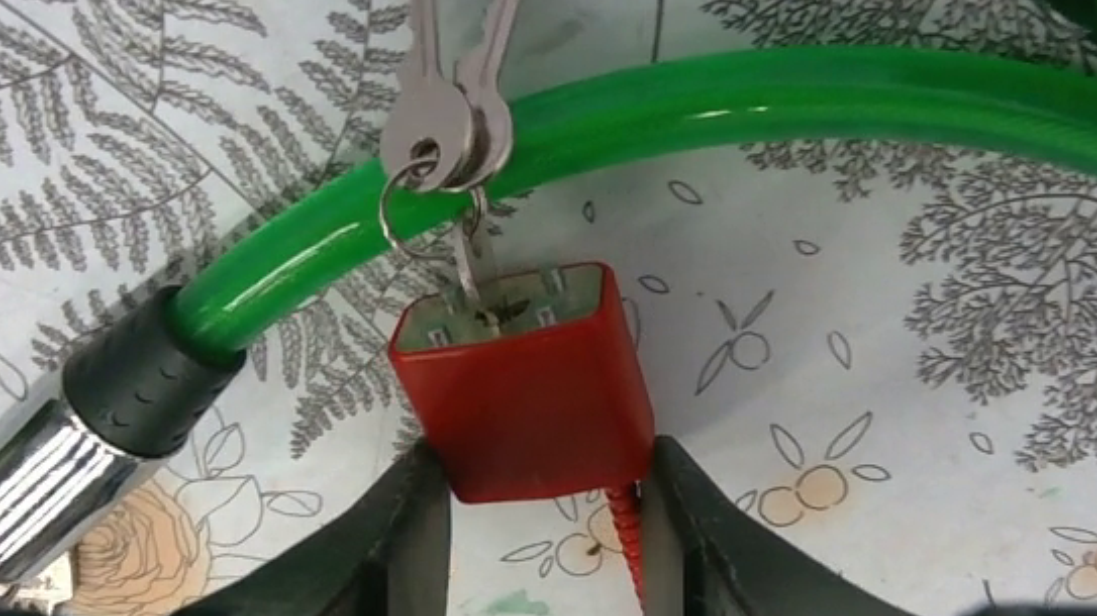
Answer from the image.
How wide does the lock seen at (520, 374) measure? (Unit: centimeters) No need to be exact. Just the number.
3
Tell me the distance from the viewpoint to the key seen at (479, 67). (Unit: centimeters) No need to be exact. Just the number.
12
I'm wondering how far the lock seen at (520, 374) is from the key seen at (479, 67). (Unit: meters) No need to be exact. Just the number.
0.04
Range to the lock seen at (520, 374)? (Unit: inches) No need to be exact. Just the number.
5
